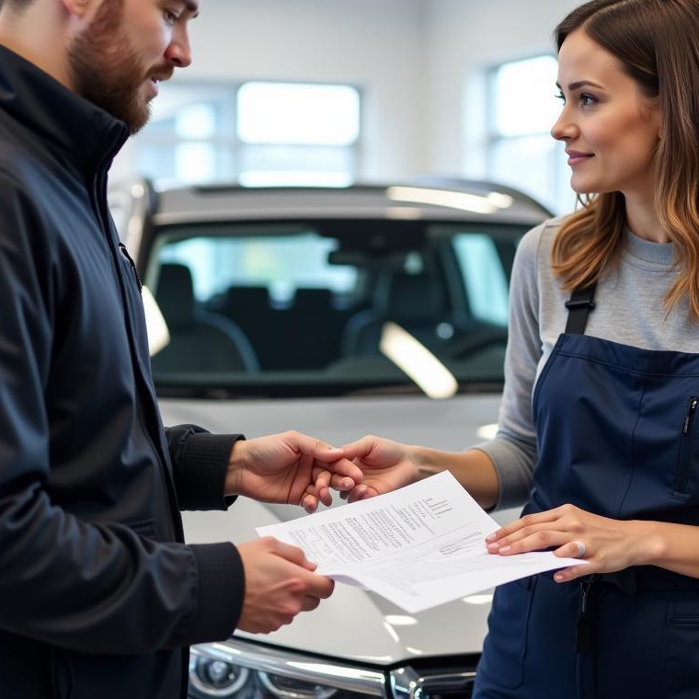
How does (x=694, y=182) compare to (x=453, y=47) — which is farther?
(x=453, y=47)

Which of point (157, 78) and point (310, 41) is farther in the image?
point (310, 41)

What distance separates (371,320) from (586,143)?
1802 millimetres

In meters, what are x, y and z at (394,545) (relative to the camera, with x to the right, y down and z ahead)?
(0.06, 0.26, 1.61)

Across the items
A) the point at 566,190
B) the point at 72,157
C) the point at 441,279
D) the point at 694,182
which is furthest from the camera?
the point at 566,190

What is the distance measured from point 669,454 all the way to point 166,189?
7.10 ft

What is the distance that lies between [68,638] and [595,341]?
34.2 inches

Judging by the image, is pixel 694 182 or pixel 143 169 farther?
pixel 143 169

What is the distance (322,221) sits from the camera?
3425 mm

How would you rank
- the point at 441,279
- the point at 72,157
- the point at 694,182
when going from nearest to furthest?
the point at 72,157 < the point at 694,182 < the point at 441,279

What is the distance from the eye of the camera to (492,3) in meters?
11.0

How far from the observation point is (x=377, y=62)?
12066mm

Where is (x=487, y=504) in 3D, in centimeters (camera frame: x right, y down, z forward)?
(22, 25, 196)

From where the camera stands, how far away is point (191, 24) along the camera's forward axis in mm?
10364

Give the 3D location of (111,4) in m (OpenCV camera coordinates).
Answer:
(-0.26, -0.38, 1.34)

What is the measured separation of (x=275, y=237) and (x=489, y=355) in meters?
0.69

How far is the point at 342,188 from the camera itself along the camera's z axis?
3598 millimetres

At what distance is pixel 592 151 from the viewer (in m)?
1.78

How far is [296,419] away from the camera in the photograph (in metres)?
2.77

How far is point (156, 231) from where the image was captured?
3.22 meters

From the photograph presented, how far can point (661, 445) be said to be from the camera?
1.64 meters

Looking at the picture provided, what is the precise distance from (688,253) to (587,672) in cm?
59

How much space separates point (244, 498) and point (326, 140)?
10246 mm
